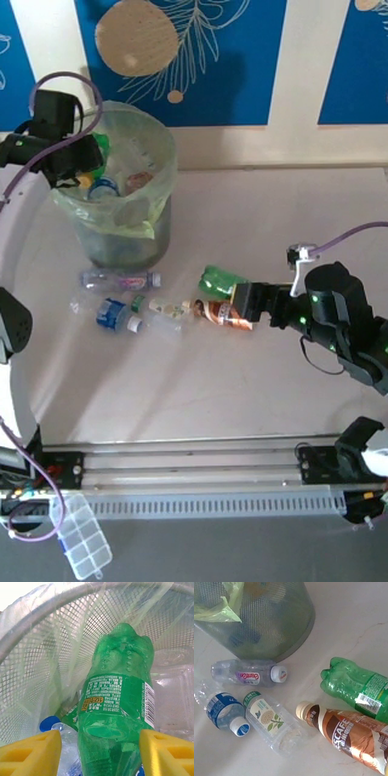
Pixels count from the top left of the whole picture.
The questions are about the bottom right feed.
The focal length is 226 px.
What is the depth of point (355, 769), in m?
0.314
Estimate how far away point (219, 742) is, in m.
0.460
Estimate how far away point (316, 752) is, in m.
0.353
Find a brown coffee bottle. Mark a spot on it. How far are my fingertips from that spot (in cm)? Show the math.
Where the fingertips would meet: at (280, 765), depth ≈ 9.4 cm
Brown coffee bottle: at (355, 739), depth ≈ 27.6 cm
Ahead = object depth − fingertip depth = 27.6 − 9.4 = 18.2 cm
Right of the fingertips ≈ 9.5 cm
Down from the fingertips ≈ 3.4 cm
Straight-line distance = √(ahead² + right² + down²) = √(18.2² + 9.5² + 3.4²) = 20.8 cm
